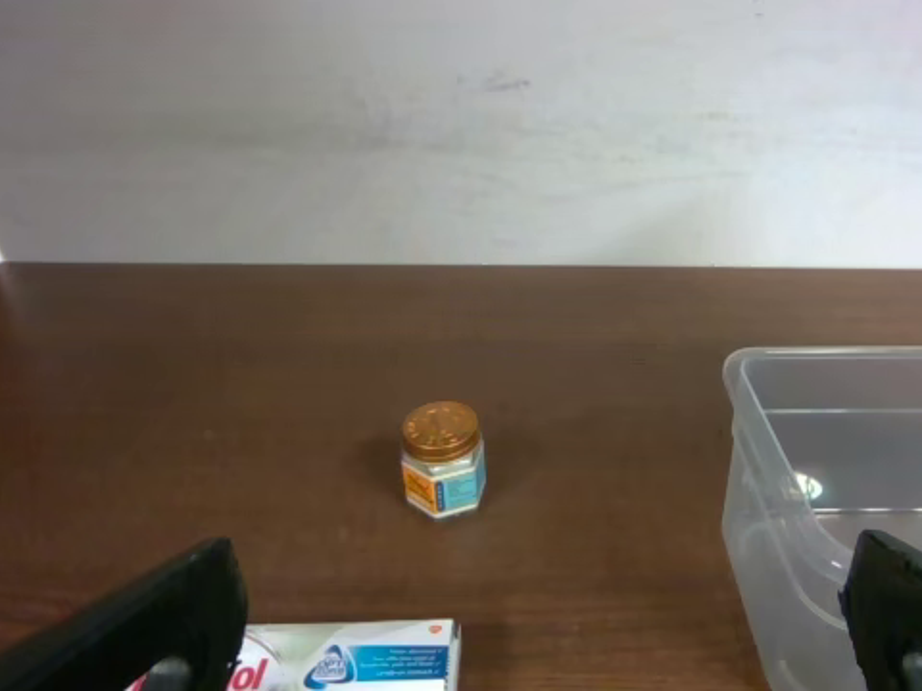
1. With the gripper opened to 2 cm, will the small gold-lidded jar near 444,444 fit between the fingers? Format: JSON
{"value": false}
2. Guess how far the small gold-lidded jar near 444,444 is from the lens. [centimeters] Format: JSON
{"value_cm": 31.8}
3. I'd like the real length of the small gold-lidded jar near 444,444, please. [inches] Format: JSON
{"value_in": 2.4}
